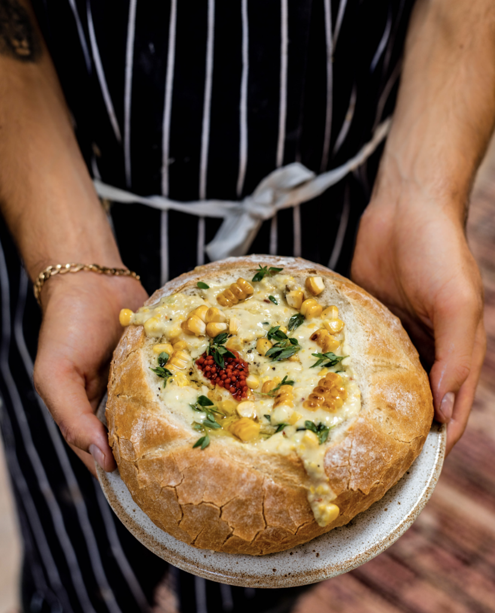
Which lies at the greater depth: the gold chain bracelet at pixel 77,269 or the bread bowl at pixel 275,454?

the gold chain bracelet

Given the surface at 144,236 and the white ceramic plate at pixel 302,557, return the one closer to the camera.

the white ceramic plate at pixel 302,557

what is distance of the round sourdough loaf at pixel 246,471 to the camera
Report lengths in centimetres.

38.2 cm

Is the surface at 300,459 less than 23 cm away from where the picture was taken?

no

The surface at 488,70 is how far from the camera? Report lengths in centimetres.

54.9 cm

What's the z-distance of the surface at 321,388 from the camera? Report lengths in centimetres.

39.5 cm

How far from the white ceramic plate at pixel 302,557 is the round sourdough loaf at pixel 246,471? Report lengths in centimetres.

7.1 cm

